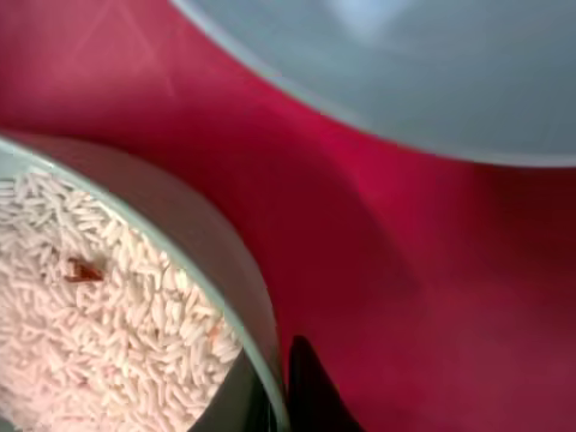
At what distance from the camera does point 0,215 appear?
100 mm.
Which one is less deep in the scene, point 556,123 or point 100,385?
Point 556,123.
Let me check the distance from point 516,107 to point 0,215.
130 mm.
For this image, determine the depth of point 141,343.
106 mm.
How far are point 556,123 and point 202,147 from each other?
82 mm.
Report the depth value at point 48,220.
100 mm.
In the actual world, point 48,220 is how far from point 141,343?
41 mm.
